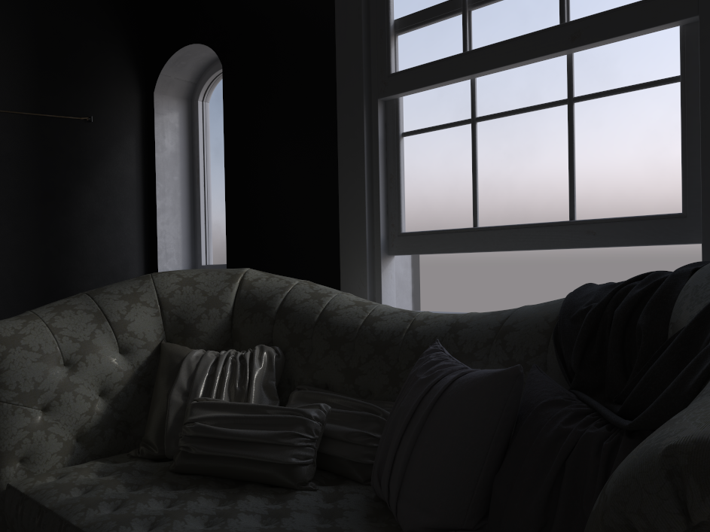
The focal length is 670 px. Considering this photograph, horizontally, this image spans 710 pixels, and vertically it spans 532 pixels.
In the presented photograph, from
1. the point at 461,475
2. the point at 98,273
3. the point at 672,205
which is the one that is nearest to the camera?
the point at 461,475

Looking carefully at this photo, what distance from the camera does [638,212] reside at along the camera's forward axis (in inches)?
92.5

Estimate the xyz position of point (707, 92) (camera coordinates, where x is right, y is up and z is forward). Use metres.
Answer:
(1.11, 0.54, 2.12)

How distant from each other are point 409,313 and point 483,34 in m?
1.18

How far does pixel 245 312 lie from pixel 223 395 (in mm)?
435

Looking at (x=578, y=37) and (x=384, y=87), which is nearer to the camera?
(x=578, y=37)

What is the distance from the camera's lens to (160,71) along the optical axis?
463cm

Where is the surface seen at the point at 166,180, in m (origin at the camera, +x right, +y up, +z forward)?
(-1.34, 0.61, 4.75)

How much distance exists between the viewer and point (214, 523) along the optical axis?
1.79m

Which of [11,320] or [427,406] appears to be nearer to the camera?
[427,406]

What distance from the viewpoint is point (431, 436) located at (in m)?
1.66

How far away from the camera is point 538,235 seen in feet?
8.48

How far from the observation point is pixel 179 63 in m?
4.62

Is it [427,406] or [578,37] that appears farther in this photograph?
[578,37]

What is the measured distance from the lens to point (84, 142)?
442 centimetres

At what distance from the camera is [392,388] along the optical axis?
2238mm

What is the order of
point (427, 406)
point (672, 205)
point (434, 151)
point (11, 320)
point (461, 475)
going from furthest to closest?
point (434, 151) → point (11, 320) → point (672, 205) → point (427, 406) → point (461, 475)

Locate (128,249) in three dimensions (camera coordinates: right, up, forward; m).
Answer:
(-1.58, 0.11, 4.63)

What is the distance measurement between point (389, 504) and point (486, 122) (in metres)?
1.65

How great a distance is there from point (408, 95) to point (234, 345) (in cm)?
136

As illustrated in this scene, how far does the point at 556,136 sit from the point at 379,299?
1.06 metres

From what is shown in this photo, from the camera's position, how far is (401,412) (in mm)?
1818

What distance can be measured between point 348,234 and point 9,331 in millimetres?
1504
